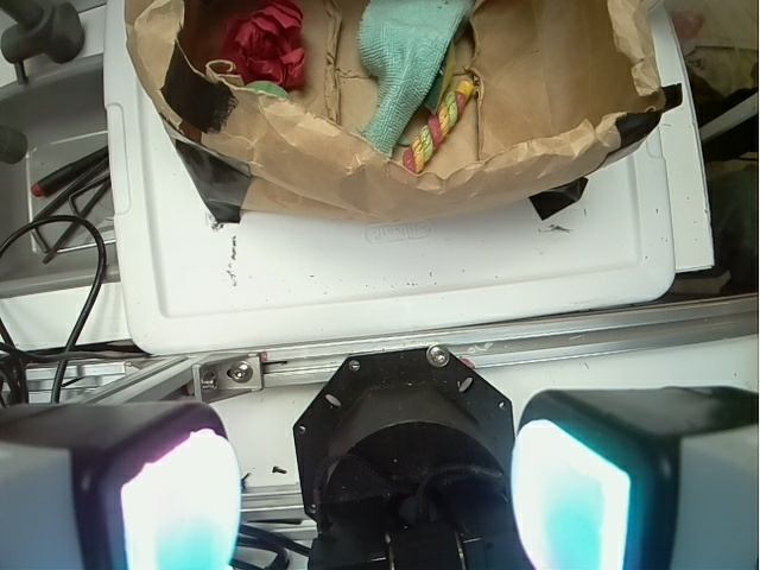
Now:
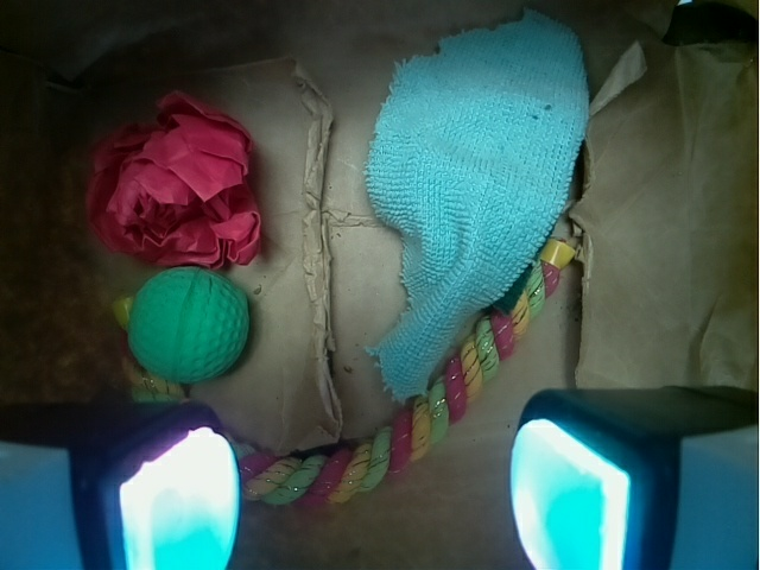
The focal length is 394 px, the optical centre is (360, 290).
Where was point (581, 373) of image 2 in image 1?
[482, 153]
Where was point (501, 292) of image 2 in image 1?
[426, 89]
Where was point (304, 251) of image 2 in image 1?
[325, 86]
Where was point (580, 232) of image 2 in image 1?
[477, 79]
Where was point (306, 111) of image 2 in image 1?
[328, 14]
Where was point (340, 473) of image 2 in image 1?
hidden
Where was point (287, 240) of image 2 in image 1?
[316, 83]
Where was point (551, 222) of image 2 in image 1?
[446, 47]
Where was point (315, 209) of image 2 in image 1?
[331, 64]
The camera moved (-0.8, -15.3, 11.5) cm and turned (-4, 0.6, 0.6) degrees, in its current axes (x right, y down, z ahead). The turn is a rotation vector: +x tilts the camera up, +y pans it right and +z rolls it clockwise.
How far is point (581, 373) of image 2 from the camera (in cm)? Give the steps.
Same point in image 1: (482, 153)
Lens distortion: small
With the camera's turn undone = (482, 153) rotated by (4, -0.6, -0.6) degrees = (479, 121)
Parallax in y = 121 - 373 = -252 px
Pixels from centre = 121 - 290 = -169 px
Depth = (focal length * move down - pixels from centre * move ahead) / parallax = (394 * (-15.3) - (-169) * 11.5) / (-252) = (-6028.2 - (-1943.5)) / (-252) = -4084.7 / (-252) = 16.2 cm
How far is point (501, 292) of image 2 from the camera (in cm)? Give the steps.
Same point in image 1: (426, 89)
Lens distortion: small
With the camera's turn undone = (426, 89) rotated by (4, -0.6, -0.6) degrees = (422, 53)
Parallax in y = 53 - 292 = -239 px
Pixels from centre = 53 - 290 = -237 px
Depth = (focal length * move down - pixels from centre * move ahead) / parallax = (394 * (-15.3) - (-237) * 11.5) / (-239) = (-6028.2 - (-2725.5)) / (-239) = -3302.7 / (-239) = 13.8 cm
